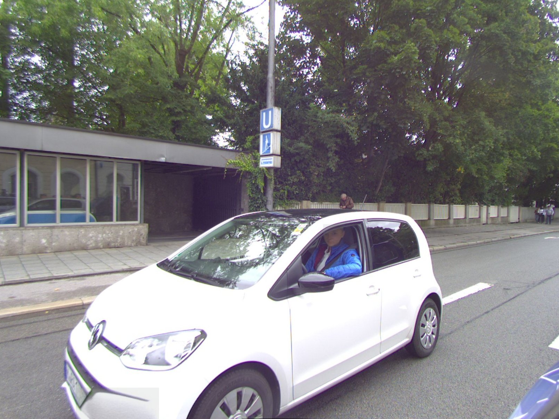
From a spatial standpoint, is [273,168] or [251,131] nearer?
[273,168]

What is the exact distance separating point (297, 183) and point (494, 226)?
57.5ft

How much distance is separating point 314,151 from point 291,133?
137cm

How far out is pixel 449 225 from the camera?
22.8 meters

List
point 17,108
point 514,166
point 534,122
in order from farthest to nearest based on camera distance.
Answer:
point 514,166 → point 534,122 → point 17,108

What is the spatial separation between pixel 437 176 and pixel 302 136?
1194 centimetres

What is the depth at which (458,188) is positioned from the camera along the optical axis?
2360cm

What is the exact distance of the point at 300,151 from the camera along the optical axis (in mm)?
13022

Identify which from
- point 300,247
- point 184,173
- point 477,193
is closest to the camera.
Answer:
point 300,247

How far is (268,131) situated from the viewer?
11.5 metres

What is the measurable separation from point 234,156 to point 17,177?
587 centimetres

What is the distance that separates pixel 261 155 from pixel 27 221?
6.84 m

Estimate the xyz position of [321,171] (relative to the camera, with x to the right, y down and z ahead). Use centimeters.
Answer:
(174, -152, 1430)

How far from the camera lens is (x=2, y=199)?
1100cm

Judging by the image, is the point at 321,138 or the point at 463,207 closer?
the point at 321,138

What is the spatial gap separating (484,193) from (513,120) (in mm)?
13480

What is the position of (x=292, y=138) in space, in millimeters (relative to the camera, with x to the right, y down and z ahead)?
(502, -2559, 12953)

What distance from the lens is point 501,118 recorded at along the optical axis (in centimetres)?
1701

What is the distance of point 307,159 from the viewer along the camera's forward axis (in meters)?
13.7

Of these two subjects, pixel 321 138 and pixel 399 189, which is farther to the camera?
pixel 399 189

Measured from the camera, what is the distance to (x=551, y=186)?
3963 centimetres

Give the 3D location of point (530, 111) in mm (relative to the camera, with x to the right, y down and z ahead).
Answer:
(12612, -4754, 17635)

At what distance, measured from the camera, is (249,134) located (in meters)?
13.1
